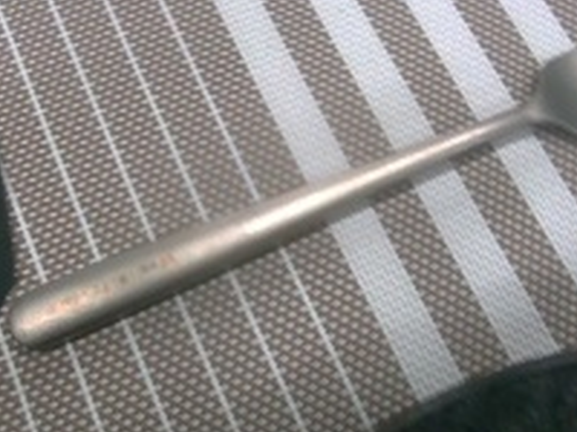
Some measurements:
3D dist the spot at pixel (174, 191) to the spot at pixel (494, 352) - 3.1 inches.
lens-to-fork seen at (399, 168) distance - 5.8 inches.
sensor-to-spot at pixel (44, 272) distance - 5.3 inches.
